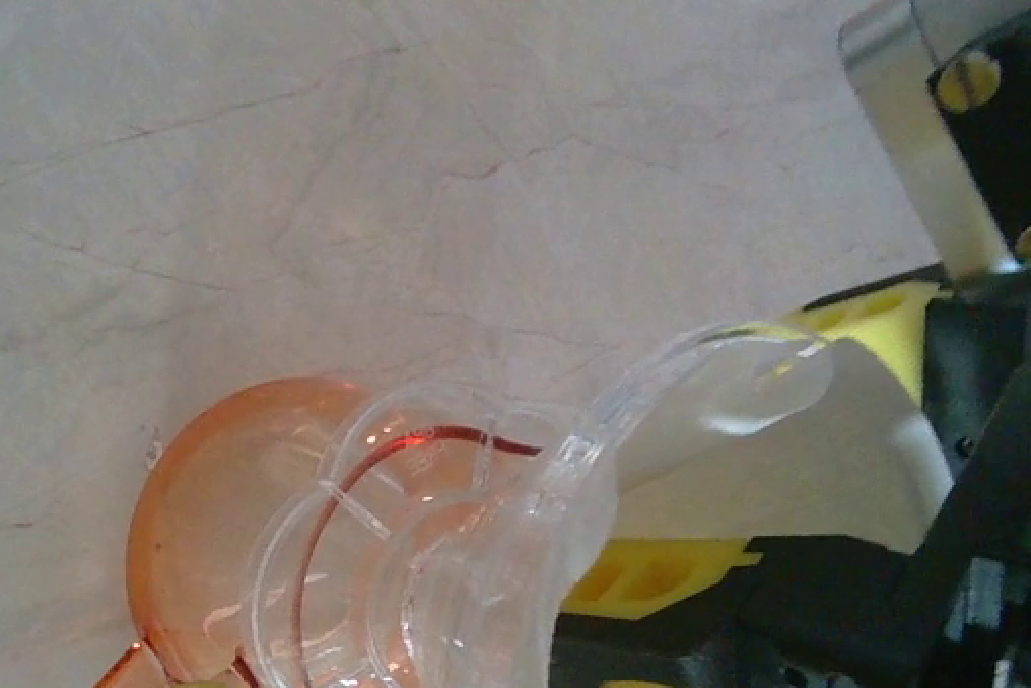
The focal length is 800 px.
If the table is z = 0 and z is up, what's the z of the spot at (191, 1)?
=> 0 millimetres
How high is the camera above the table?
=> 231 millimetres
